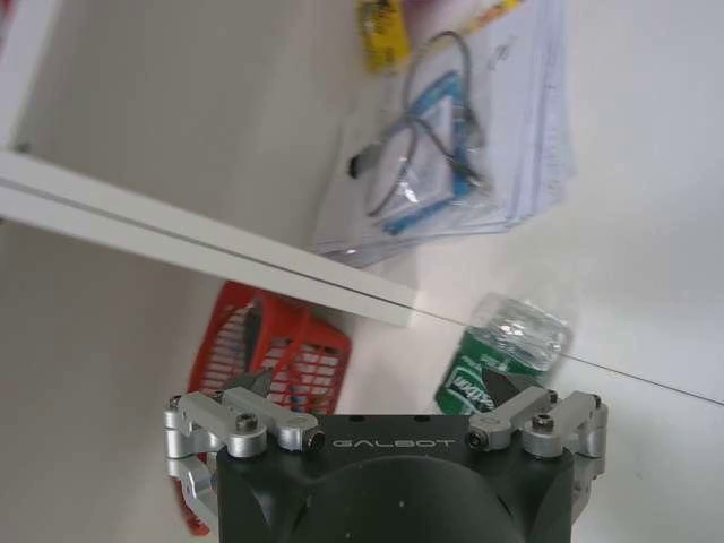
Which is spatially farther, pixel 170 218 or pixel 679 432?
pixel 170 218

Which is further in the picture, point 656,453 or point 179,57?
point 179,57

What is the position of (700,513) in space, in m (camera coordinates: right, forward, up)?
(0.161, 0.207, -0.112)

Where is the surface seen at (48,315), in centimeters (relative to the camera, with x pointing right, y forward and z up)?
(-32.7, 46.5, -4.2)

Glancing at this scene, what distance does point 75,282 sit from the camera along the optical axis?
18.71 inches

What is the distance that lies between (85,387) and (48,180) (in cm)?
33.6

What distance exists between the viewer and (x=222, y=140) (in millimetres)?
526

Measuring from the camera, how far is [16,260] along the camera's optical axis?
448 millimetres

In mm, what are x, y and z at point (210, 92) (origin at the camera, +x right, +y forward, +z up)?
(-170, 514, 214)

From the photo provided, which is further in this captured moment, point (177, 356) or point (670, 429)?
point (177, 356)

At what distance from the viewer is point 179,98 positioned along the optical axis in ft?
1.635

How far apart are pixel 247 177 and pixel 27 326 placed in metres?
0.284

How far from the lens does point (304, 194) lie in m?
0.578

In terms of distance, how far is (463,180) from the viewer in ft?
1.208

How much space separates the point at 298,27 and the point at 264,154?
0.545ft

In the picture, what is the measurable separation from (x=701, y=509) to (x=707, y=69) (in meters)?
0.241

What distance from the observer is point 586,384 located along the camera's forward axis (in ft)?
0.873

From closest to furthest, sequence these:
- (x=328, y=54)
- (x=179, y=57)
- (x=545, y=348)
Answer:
1. (x=545, y=348)
2. (x=179, y=57)
3. (x=328, y=54)

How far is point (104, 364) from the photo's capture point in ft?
1.636

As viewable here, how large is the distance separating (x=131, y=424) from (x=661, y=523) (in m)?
0.521

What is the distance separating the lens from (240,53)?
1.728 ft

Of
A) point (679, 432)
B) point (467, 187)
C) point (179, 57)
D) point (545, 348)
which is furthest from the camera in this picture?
point (179, 57)
